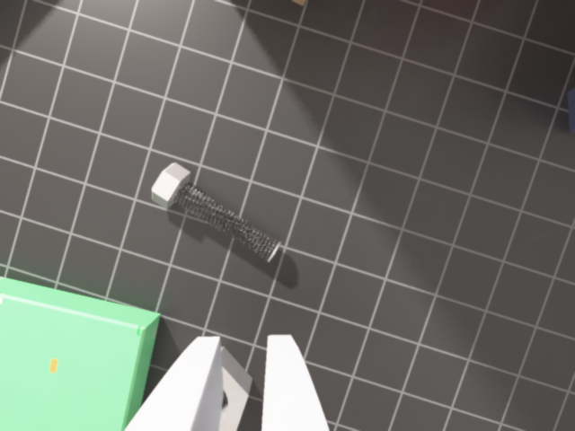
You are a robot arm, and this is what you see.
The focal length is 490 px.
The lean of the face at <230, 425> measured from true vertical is 90°.
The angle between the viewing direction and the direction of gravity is 4°.
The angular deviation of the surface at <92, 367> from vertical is 90°.
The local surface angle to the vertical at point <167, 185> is 90°.
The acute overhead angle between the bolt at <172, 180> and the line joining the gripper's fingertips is 34°.
